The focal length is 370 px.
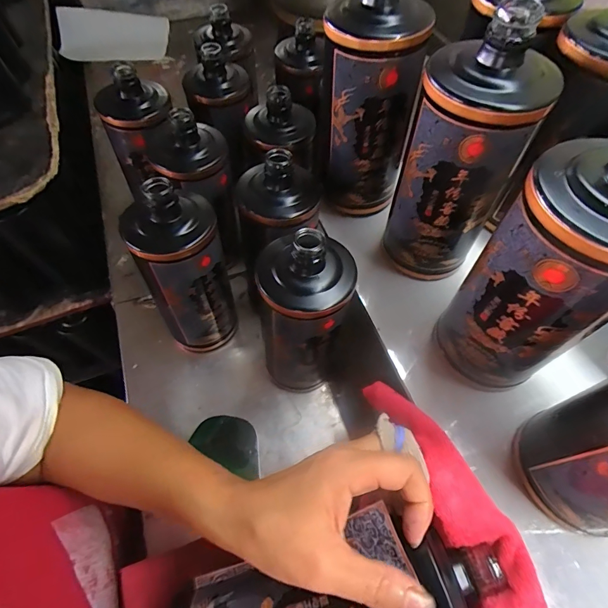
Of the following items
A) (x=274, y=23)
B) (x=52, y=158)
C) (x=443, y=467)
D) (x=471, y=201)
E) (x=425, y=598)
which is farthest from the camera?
(x=274, y=23)

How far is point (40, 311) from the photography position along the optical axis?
0.573m

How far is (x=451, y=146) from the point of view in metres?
0.233

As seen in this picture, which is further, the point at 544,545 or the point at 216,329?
the point at 216,329

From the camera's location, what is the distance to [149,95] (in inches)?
16.09

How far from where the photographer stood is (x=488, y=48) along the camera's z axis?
212 millimetres

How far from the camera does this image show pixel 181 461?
24.4 centimetres

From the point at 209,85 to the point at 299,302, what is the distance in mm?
317

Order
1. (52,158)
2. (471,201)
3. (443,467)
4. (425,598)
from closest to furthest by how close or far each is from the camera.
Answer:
(425,598) < (443,467) < (471,201) < (52,158)

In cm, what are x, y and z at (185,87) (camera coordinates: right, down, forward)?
(-14.1, -25.7, 43.4)

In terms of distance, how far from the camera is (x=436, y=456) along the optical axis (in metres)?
0.238

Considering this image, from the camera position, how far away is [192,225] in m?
0.311

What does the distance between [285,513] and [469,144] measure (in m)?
0.242

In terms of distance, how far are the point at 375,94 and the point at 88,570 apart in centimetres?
40.5

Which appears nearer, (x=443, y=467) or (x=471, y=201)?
(x=443, y=467)

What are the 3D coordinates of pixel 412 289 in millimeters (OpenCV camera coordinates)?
(102, -13, 343)

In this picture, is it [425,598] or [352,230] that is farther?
[352,230]

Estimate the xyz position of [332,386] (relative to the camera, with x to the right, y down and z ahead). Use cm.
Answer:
(3.1, 9.2, 40.6)

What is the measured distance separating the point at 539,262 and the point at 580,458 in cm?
11.1

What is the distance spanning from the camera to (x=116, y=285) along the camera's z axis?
48.4 centimetres

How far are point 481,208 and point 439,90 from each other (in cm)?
9.1

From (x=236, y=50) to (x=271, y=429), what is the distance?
1.554 ft

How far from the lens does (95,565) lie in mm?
265
